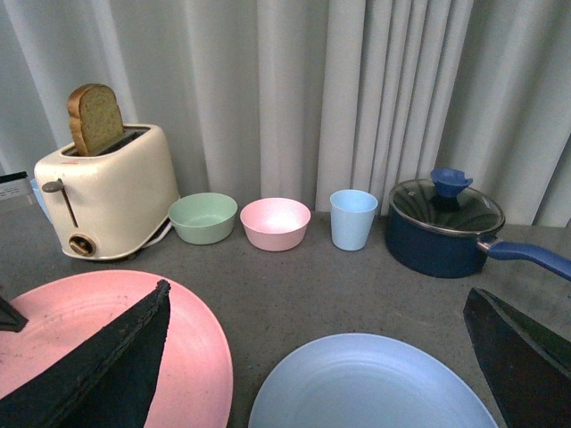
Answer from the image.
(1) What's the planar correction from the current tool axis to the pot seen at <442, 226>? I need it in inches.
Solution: right: 8.1 in, down: 7.2 in
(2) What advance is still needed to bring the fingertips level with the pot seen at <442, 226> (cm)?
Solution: 33.7 cm
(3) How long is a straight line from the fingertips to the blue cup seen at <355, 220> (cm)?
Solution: 44.9 cm
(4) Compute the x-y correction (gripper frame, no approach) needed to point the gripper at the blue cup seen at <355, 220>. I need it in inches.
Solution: right: 3.8 in, down: 8.0 in
